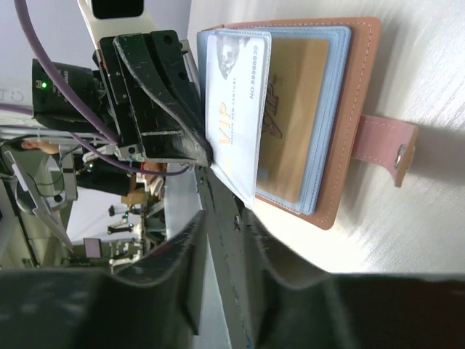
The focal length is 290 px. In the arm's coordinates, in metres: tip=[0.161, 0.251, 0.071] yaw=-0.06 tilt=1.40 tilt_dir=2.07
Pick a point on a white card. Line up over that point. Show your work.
White card: pixel (236, 109)
Going straight down, the gripper lands at: (292, 215)
Gap right in the picture ≈ 0.001 m
Gap up in the picture ≈ 0.058 m
Picture right, in the arm's axes = (cos(yaw), sin(yaw)) = (cos(-0.06), sin(-0.06)) = (0.998, -0.060)
Picture up, in the arm's axes = (-sin(yaw), cos(yaw)) = (0.060, 0.998)
Move = gap right × picture right + gap up × picture up = 0.001 × (0.998, -0.060) + 0.058 × (0.060, 0.998) = (0.004, 0.058) m
Target = tip + move = (0.161, 0.251) + (0.004, 0.058) = (0.165, 0.309) m
Distance to move = √(0.004² + 0.058²) = 0.058 m
Lined up before the move (within 0.02 m)? 0.058 ≥ 0.02, so no
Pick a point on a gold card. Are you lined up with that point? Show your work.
Gold card: pixel (290, 123)
Going straight down, the gripper lands at: (292, 215)
Gap right in the picture ≈ 0.013 m
Gap up in the picture ≈ 0.049 m
Picture right, in the arm's axes = (cos(yaw), sin(yaw)) = (cos(-0.06), sin(-0.06)) = (0.998, -0.060)
Picture up, in the arm's axes = (-sin(yaw), cos(yaw)) = (0.060, 0.998)
Move = gap right × picture right + gap up × picture up = 0.013 × (0.998, -0.060) + 0.049 × (0.060, 0.998) = (0.016, 0.048) m
Target = tip + move = (0.161, 0.251) + (0.016, 0.048) = (0.177, 0.299) m
Distance to move = √(0.016² + 0.048²) = 0.051 m
Lined up (within 0.02 m)? 0.051 ≥ 0.02, so no
